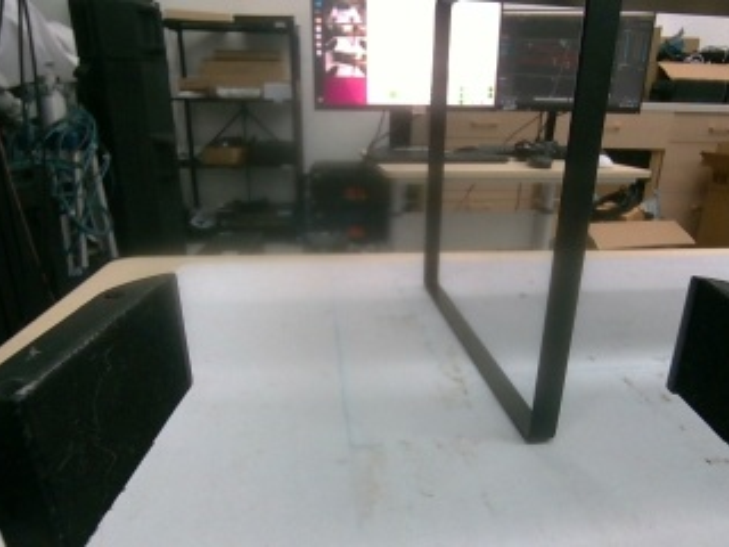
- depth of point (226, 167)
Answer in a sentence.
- Looking through the camera, point (226, 167) is about 287.2 centimeters away.
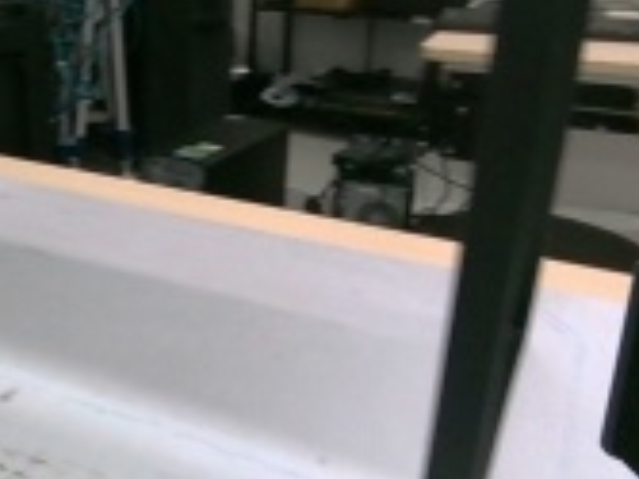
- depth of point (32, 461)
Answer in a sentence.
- Looking through the camera, point (32, 461) is about 28.2 centimeters away.
